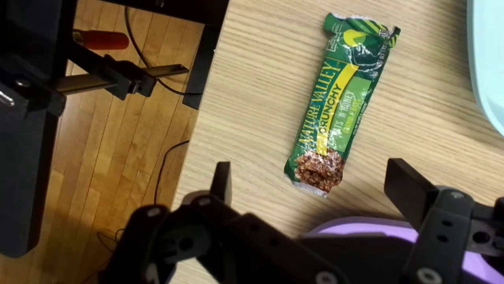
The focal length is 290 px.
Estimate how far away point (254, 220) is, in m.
0.093
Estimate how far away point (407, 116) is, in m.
0.218
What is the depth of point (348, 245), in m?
0.090
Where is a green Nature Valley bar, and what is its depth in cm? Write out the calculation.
Position in the image: (334, 106)
Endpoints: (299, 186), (365, 18)
Apparent span = √((365 − 299)² + (186 − 18)²) = 180 px
Physical span ≈ 13.0 cm
Depth = focal length × physical span ÷ apparent span = 290 × 13.0 ÷ 180 = 20.9 cm
